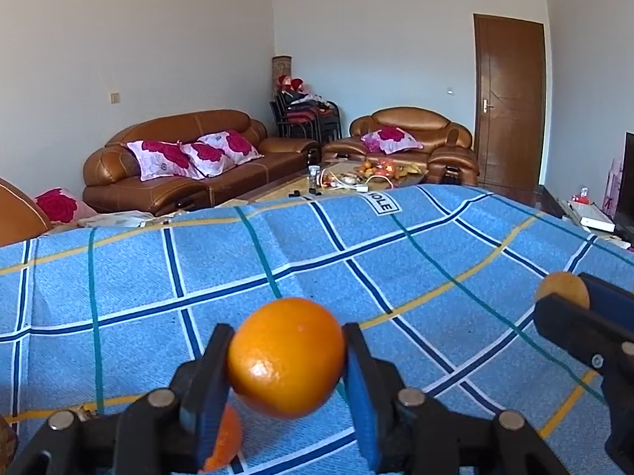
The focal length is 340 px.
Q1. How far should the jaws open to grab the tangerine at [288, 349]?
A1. 34 millimeters

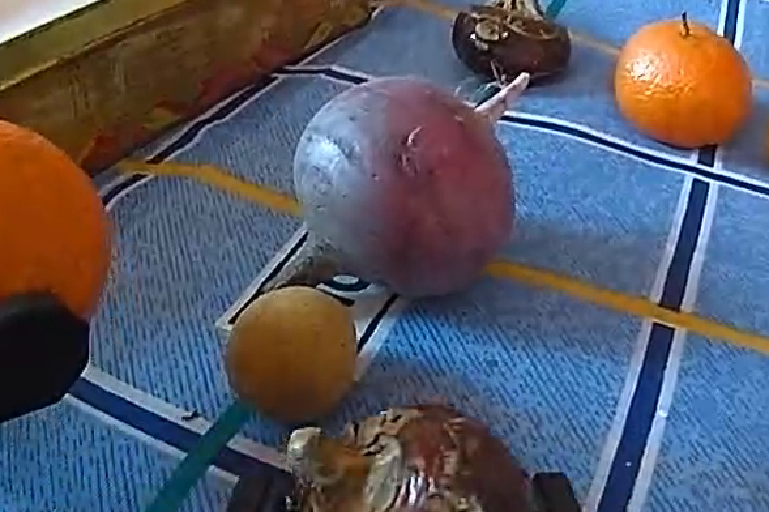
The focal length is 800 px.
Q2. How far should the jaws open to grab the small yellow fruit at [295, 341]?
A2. 25 millimeters

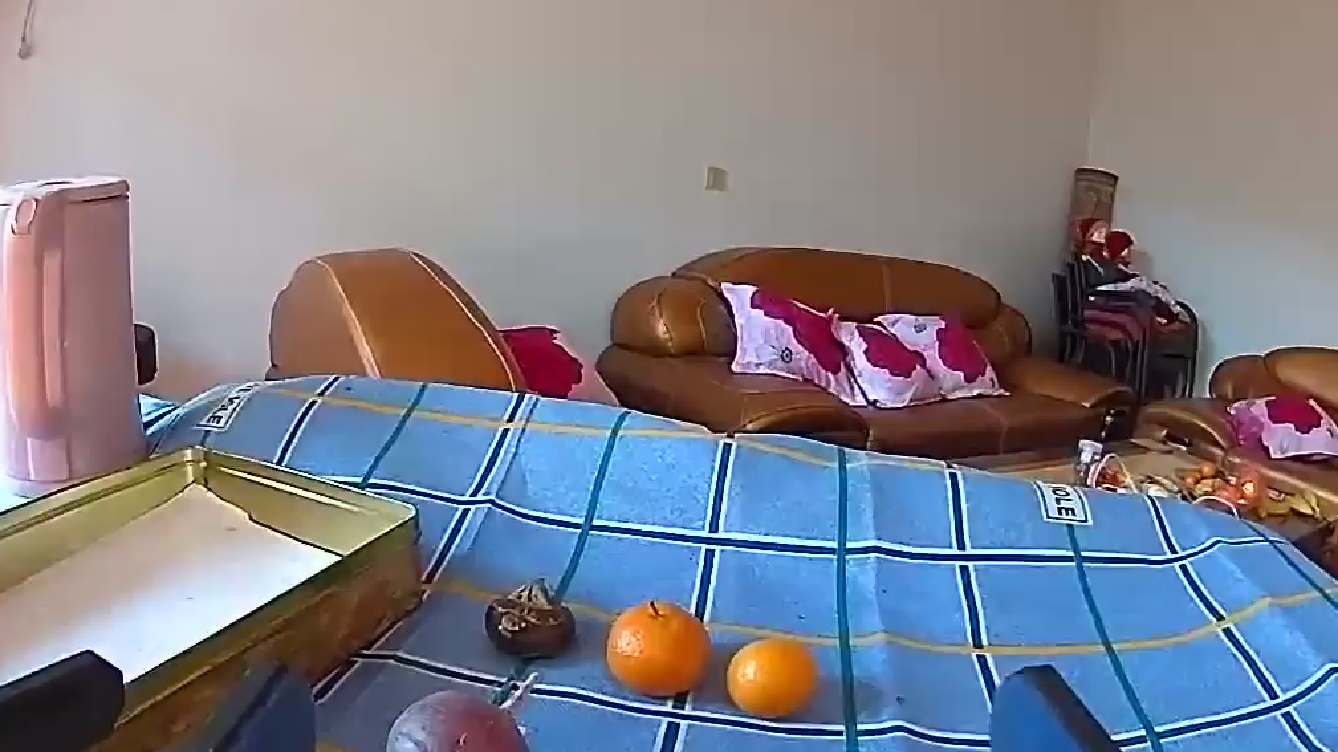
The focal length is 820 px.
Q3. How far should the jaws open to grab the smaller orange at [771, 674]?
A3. 40 millimeters

